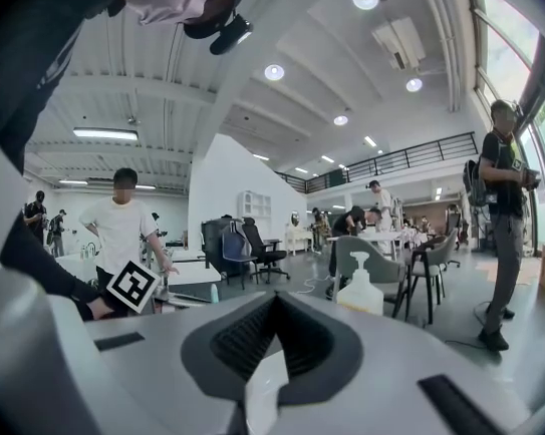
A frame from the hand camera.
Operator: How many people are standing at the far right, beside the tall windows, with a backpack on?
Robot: There is one person with a backpack there.
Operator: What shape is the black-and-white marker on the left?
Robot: Square, turned at an angle.
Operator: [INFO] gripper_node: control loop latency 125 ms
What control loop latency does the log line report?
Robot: The log line reports a control loop latency of 125 ms.
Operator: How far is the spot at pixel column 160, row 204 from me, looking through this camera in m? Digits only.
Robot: 4.26
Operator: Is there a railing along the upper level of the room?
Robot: Yes, there is.
